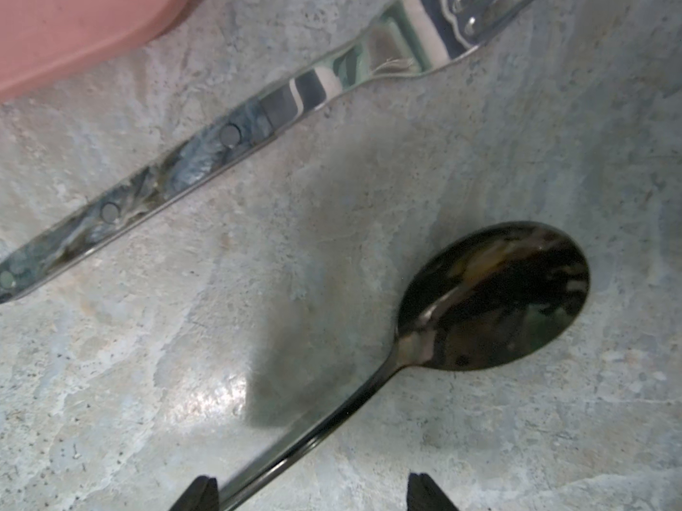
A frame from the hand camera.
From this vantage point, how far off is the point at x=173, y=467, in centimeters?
12.3 cm
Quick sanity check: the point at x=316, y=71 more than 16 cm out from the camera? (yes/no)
no
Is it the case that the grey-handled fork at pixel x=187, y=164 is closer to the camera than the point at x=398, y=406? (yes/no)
yes
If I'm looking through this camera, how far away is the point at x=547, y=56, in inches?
3.5 in
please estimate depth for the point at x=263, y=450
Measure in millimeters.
121 mm
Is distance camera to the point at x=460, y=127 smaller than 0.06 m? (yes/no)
no
